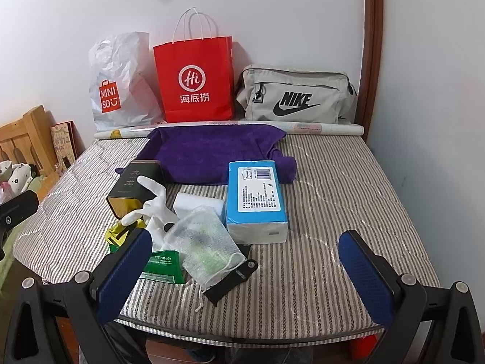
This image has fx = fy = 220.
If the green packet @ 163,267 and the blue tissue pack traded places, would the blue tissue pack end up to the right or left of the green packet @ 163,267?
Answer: Left
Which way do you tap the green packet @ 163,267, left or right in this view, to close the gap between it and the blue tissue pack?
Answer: Right
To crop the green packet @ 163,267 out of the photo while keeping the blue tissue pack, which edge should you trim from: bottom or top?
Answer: Bottom
